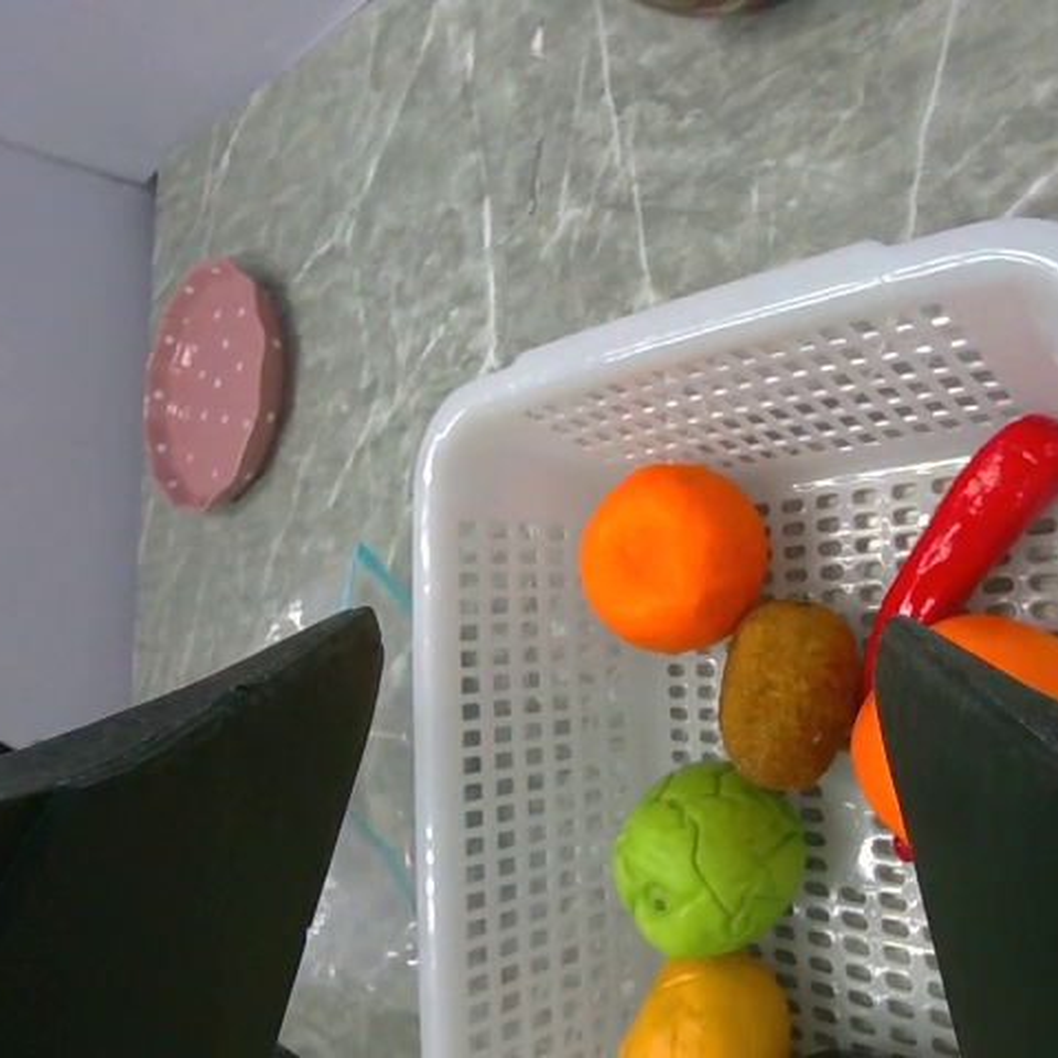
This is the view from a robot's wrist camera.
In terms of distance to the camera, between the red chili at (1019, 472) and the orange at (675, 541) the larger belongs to the orange.
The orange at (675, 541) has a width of 0.074 m.
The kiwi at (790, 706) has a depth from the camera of 0.295 m.
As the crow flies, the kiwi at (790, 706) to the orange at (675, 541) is 0.072 m.
